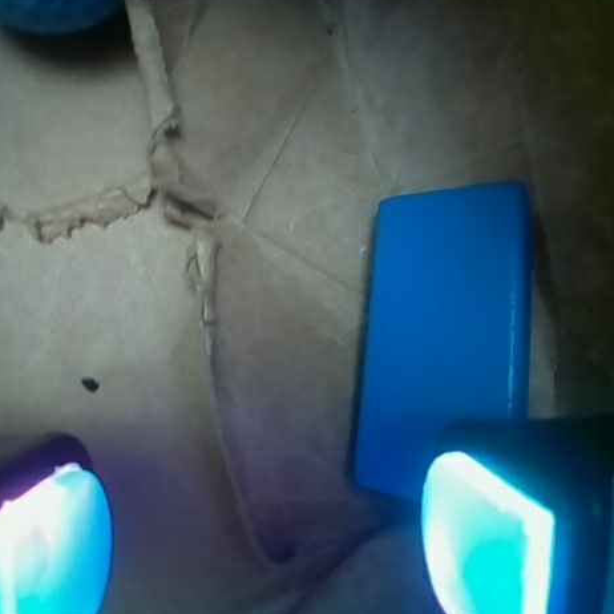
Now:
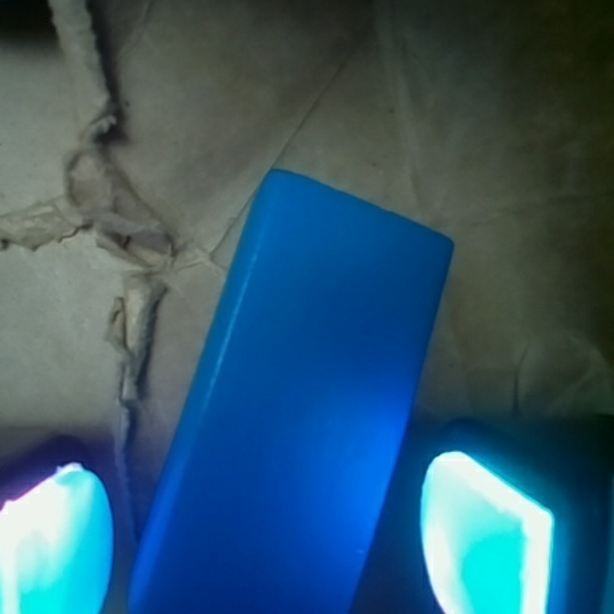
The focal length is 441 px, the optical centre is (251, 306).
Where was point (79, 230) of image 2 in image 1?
[140, 208]
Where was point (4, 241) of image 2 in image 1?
[82, 220]
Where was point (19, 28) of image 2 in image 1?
[72, 56]
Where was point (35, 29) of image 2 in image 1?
[85, 57]
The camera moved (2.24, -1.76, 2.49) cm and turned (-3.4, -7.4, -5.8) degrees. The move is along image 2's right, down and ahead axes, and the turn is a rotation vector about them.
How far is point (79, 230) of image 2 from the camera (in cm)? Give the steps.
In image 1: (140, 208)
Lens distortion: small
With the camera's turn undone = (140, 208) rotated by (3.4, 7.4, 5.8) degrees = (209, 175)
Disparity in x = 209 - 79 = 130 px
Pixels from centre = 209 - 251 = -42 px
Depth = (focal length × move right - pixels from centre × move ahead) / disparity = (441 × 2.24 - (-42) × 2.49) / 130 = (987.84 - (-104.58)) / 130 = 1092.42 / 130 = 8.4 cm
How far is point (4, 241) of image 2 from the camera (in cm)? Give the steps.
In image 1: (82, 220)
Lens distortion: too large to triangulate
Estimated depth ≈ 8.3 cm
